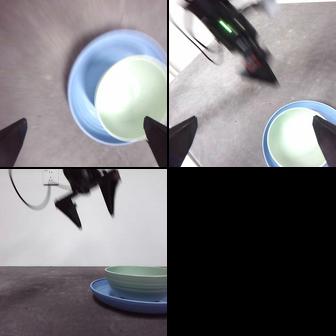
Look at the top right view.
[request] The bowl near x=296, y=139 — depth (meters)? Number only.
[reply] 0.384
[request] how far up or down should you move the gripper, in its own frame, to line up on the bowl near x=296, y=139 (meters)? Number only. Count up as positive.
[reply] -0.195
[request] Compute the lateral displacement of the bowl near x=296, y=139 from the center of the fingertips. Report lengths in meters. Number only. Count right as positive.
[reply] 0.100
